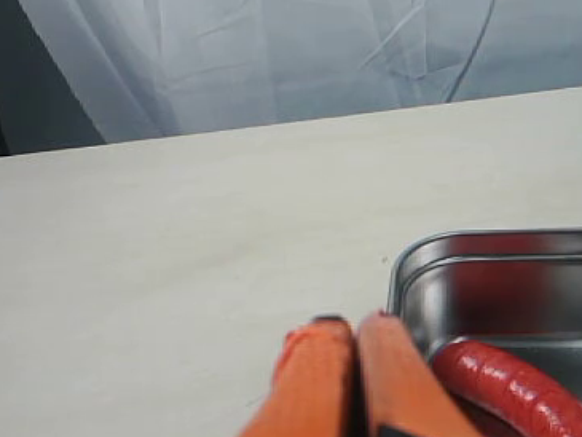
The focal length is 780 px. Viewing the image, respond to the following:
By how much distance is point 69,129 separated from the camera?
102.1cm

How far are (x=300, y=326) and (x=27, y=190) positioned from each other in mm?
298

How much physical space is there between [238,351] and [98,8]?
44.6cm

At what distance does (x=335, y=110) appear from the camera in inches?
31.39

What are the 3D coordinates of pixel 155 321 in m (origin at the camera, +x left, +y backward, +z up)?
(0.080, -0.477, -0.060)

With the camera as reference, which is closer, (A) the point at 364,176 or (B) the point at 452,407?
(B) the point at 452,407

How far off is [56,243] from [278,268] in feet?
0.553

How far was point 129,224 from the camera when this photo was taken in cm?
57.9

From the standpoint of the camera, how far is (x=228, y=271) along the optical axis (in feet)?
1.681

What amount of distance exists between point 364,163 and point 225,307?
7.62 inches

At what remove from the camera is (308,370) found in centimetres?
9.8

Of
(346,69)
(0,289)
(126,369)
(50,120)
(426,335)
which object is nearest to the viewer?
(426,335)

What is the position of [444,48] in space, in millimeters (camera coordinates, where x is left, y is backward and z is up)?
(-154, -771, 170)

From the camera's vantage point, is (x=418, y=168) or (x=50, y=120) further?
(x=50, y=120)

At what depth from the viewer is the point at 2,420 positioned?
42.4 centimetres

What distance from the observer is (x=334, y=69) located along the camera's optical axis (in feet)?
2.543

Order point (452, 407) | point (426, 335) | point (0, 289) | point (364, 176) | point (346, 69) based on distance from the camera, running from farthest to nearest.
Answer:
point (346, 69) > point (364, 176) > point (0, 289) > point (426, 335) > point (452, 407)

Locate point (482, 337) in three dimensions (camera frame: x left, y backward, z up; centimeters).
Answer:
(-10.1, -41.6, -6.3)

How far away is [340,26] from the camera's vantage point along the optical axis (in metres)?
0.755

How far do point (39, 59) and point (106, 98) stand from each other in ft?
0.756

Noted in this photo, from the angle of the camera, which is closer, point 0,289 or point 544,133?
point 0,289

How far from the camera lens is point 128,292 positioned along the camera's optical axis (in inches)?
19.90

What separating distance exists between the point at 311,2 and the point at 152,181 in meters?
0.244
